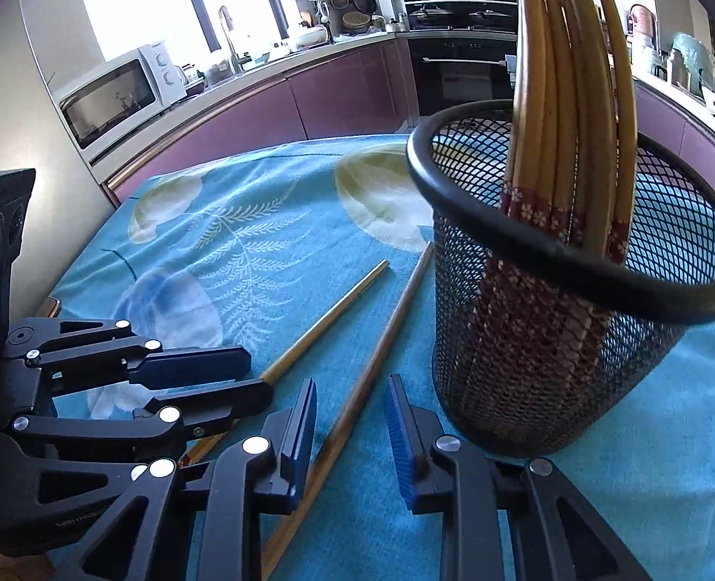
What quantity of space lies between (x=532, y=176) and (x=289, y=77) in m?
1.148

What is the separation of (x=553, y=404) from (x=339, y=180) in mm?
220

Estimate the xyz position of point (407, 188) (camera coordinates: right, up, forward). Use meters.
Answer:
(0.038, 0.077, 0.225)

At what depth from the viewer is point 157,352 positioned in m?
0.120

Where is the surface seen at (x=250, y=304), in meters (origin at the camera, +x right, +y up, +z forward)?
(-0.064, -0.008, 0.179)

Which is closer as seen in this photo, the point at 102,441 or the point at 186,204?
the point at 102,441

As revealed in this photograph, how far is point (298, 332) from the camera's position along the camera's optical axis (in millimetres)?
158

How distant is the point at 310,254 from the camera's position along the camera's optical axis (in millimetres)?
198

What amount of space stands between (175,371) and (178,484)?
0.073 metres

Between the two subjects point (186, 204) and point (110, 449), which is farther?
point (186, 204)

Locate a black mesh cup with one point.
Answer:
[549,346]

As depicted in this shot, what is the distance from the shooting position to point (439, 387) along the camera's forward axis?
12.0cm

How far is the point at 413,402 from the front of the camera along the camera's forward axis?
12.1cm

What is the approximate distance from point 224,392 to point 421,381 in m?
0.083

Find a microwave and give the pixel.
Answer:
(113, 97)

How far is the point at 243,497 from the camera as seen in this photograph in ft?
0.185

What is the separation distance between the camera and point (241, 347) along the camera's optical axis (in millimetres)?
144

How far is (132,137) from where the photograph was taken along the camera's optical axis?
490mm

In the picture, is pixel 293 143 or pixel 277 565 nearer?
pixel 277 565
